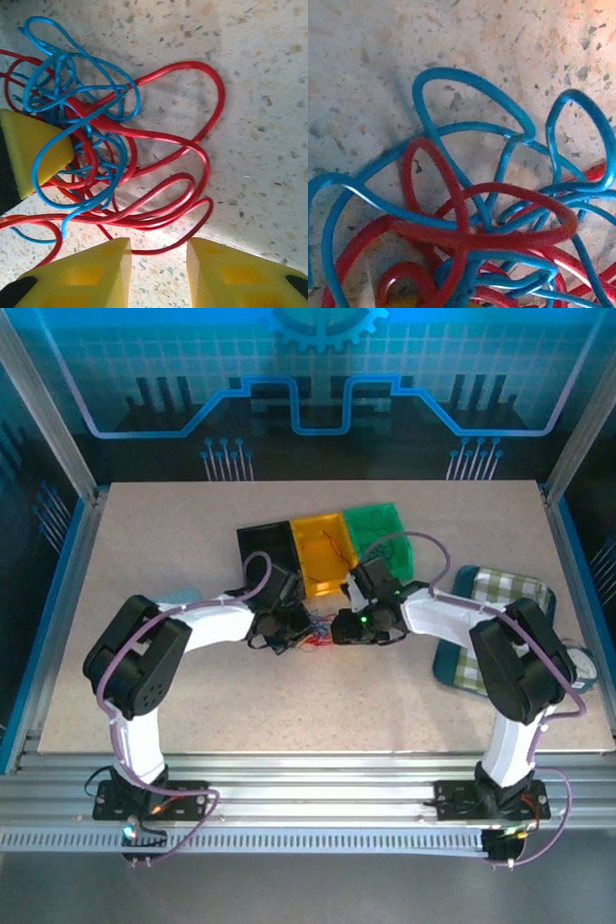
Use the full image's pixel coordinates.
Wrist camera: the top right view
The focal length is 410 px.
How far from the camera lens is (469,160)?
0.292 ft

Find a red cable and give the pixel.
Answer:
[485,236]

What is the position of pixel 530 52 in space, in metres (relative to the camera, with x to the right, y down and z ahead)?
(0.015, -0.022, 0.089)

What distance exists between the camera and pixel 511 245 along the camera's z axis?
0.06 meters

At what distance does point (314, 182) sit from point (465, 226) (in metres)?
0.03

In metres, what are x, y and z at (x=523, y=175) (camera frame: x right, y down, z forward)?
(0.015, 0.005, 0.100)

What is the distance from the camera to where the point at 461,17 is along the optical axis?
0.08 metres

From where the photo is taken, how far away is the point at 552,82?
96 millimetres

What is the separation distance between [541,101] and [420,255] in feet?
0.15

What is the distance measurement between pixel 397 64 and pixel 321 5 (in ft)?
0.05

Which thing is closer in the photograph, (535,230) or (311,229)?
(311,229)

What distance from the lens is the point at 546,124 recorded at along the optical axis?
9.6cm

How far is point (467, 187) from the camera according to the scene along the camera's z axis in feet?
0.27

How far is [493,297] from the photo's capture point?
9.1 centimetres

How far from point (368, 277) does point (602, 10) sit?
0.08 meters

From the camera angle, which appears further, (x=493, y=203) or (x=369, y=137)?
(x=493, y=203)

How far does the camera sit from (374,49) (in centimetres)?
6.9
